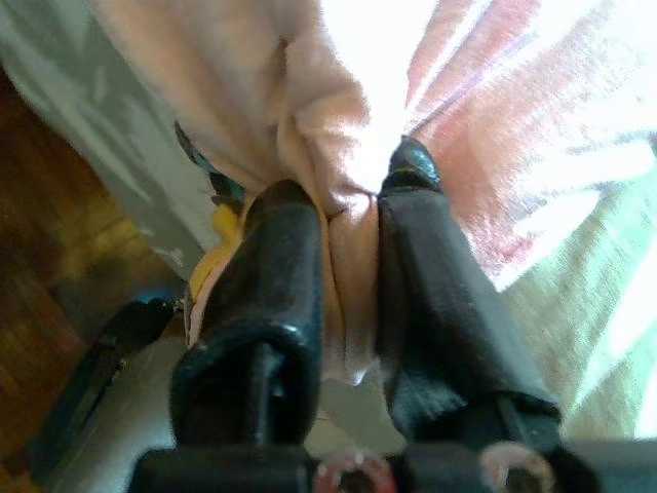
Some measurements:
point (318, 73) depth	7 cm
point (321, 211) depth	7 cm
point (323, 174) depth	7 cm
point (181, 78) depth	9 cm
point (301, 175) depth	7 cm
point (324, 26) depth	6 cm
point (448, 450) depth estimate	6 cm
